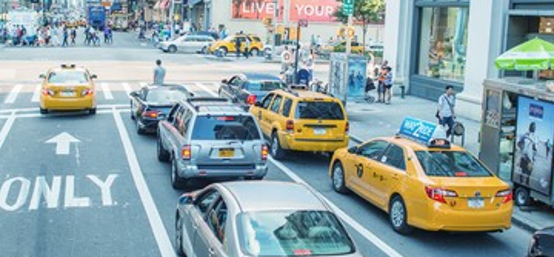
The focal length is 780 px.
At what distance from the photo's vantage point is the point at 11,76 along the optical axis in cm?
3736

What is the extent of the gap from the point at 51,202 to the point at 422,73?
20.6m

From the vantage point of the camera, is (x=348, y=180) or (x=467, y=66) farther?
(x=467, y=66)

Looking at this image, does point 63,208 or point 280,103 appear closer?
point 63,208

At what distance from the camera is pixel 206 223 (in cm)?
889

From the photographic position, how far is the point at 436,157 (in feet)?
40.4

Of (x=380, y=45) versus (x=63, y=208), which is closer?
(x=63, y=208)

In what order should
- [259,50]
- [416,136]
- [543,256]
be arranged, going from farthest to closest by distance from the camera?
[259,50] → [416,136] → [543,256]

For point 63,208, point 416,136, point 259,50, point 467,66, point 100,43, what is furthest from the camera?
point 100,43

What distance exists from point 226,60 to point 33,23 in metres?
19.9

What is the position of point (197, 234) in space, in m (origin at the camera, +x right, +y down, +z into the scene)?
(-0.91, 1.23, 9.05)

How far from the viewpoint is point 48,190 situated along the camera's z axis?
14573 mm

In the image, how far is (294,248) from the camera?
771cm

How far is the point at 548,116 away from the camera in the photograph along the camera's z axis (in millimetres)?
13582

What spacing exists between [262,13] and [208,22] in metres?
5.43

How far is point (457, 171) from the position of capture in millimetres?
11964

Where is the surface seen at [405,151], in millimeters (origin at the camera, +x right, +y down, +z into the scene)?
(2090, 376, 12523)

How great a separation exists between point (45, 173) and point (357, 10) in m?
56.1

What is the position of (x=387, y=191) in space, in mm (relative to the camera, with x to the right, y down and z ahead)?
(1814, 1040, 12715)

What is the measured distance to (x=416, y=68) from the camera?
31.8m

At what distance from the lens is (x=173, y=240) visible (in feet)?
37.3

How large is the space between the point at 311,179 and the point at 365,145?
2542mm

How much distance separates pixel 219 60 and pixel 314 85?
22261 millimetres
